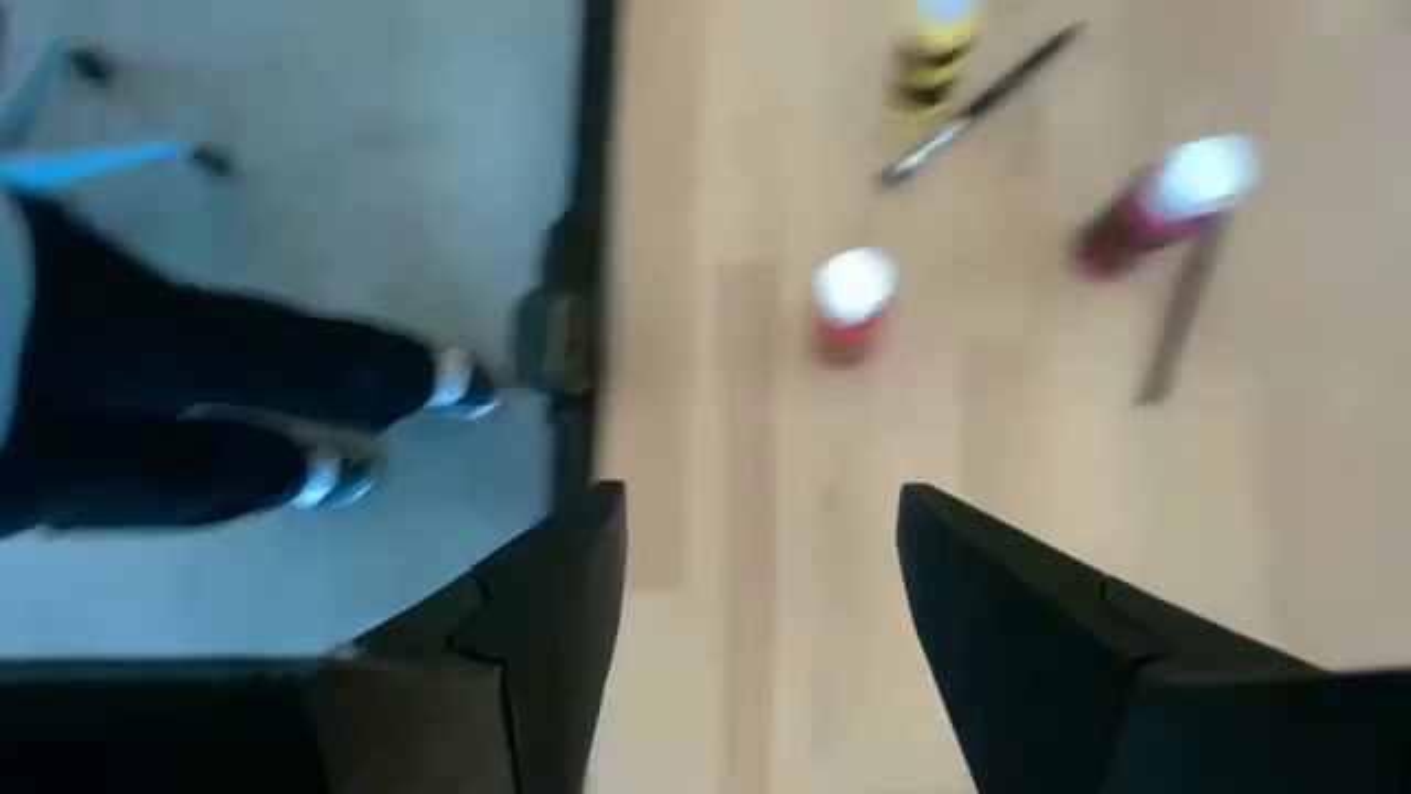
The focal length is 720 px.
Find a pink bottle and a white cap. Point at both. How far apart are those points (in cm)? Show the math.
Pink bottle: pixel (1187, 188), depth ≈ 27.8 cm
White cap: pixel (854, 279), depth ≈ 28.9 cm
Difference across the image ≈ 13.3 cm
Depth difference = 28.9 − 27.8 = 1.1 cm
Total distance = √(difference across the image² + depth difference²) = √(13.3² + 1.1²) = 13.3 cm
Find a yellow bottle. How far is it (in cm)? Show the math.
Position in the image: (942, 40)
Opposite edges: (904, 44), (963, 62)
Size in pixels = √((963 − 904)² + (62 − 44)²) = 62 px
Actual size ≈ 3.1 cm
Depth = focal length × actual size ÷ size in pixels = 720 × 3.1 ÷ 62 = 36.0 cm
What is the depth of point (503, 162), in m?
1.36
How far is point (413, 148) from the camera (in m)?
1.39
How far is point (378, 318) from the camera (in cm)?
134.4
